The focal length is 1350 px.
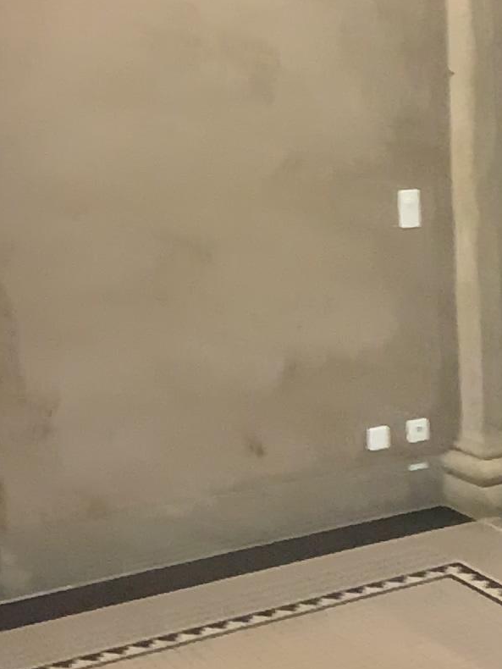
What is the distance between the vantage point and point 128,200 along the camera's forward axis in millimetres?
4629

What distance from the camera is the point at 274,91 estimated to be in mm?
4778

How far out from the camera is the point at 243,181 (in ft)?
15.7

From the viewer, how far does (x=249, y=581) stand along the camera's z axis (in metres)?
4.56

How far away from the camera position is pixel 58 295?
4.56 metres

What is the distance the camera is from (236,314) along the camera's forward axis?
4.85 meters

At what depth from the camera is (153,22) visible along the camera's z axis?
456cm

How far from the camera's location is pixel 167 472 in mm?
4822

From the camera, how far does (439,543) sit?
4.79 meters
